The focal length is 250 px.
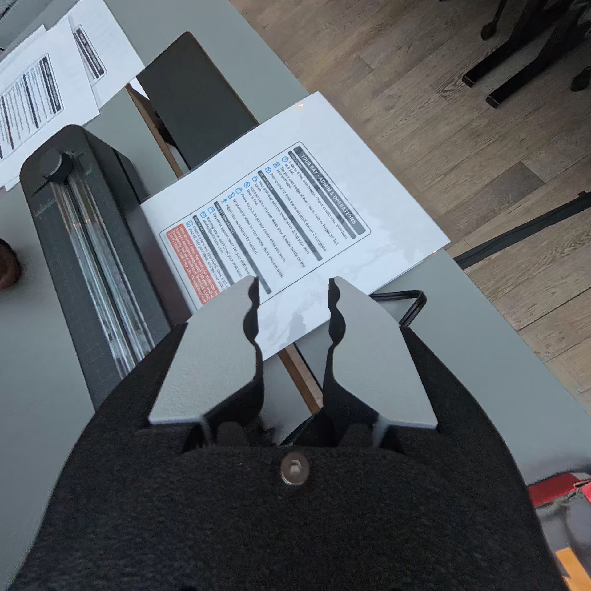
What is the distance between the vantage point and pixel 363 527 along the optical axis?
43 mm

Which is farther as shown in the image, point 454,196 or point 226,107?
point 454,196

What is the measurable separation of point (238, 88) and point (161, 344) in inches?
13.56

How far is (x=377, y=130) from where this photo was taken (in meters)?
1.488

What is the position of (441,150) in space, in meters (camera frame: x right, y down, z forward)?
(0.813, -0.807, 1.381)

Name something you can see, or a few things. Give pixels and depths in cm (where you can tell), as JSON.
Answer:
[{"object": "black cable", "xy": [416, 308]}, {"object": "glossy printed sheet", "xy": [367, 198], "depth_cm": 24.3}]

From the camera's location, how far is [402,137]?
144.6cm

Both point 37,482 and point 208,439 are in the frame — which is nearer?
point 208,439

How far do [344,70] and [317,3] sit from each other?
0.602 metres

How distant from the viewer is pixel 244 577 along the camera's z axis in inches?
1.47

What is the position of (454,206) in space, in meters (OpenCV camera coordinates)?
(0.853, -0.479, 1.328)

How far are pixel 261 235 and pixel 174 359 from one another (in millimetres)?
191

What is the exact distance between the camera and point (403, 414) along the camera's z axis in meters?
0.064

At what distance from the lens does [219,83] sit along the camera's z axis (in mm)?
307

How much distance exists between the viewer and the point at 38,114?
380mm

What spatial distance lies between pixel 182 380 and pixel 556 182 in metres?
1.845

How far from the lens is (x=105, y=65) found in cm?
36.4

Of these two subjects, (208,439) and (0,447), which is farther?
(0,447)
